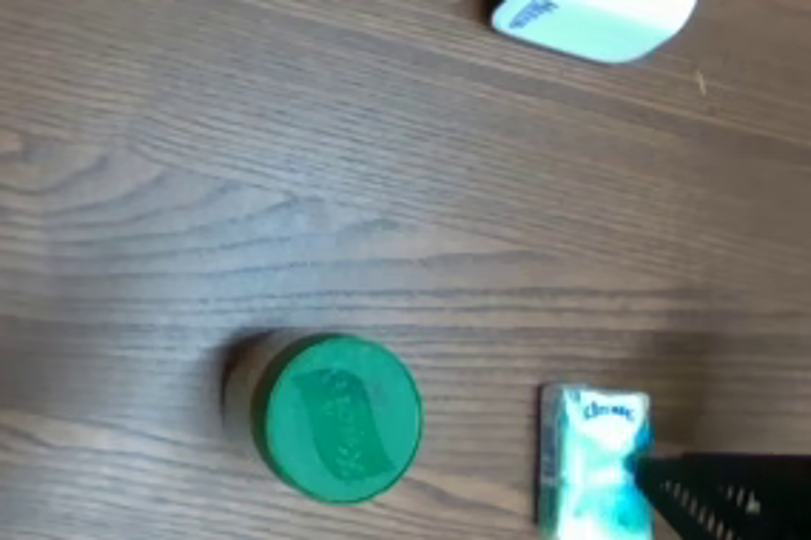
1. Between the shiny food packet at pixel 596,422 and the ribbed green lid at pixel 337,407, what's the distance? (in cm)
approximately 17.3 centimetres
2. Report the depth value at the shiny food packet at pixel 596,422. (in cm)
approximately 46.9 centimetres
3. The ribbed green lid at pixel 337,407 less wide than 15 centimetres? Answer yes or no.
yes
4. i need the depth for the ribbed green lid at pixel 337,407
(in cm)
approximately 36.6 centimetres
